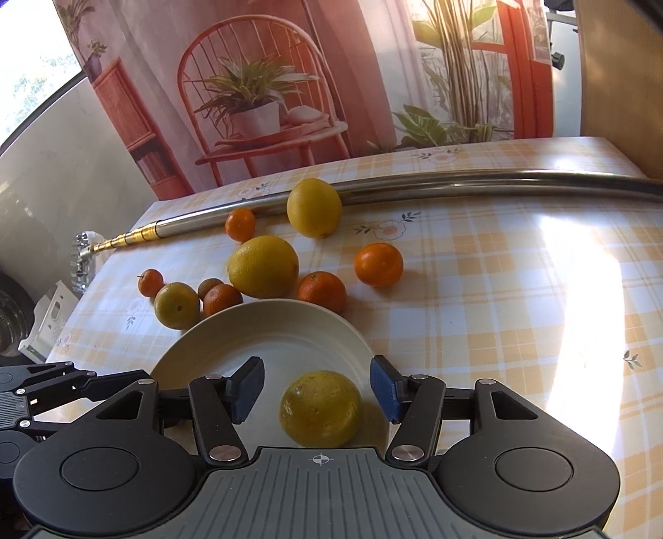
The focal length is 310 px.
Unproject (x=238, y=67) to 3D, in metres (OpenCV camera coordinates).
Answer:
(-0.190, -0.528, 0.582)

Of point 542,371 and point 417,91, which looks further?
point 417,91

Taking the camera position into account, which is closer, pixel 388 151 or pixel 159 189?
pixel 388 151

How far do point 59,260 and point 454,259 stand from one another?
5.000 ft

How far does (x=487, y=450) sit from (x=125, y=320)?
400 mm

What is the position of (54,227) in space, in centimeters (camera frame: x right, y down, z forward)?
(-115.5, -27.1, 97.3)

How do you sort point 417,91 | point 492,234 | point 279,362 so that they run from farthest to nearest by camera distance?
1. point 417,91
2. point 492,234
3. point 279,362

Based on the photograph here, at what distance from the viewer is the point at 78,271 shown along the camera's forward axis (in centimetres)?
56.3

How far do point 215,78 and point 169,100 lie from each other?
17.0cm

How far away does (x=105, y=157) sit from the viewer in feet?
3.151

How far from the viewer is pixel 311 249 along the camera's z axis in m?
0.310

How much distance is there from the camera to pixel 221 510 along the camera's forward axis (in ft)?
0.134

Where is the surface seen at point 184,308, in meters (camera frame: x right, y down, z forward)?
(-0.123, 0.017, 0.267)

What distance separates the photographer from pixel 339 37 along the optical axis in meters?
0.488

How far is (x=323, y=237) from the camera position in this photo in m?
0.317

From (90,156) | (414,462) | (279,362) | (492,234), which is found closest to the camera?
(414,462)

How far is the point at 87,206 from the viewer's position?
3.363 feet

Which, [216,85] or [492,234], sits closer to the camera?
[492,234]

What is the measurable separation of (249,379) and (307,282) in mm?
132

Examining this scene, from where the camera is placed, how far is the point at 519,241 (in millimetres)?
228

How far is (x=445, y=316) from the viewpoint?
210mm

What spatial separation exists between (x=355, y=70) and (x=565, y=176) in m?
0.508

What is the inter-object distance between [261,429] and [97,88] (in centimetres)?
109.9
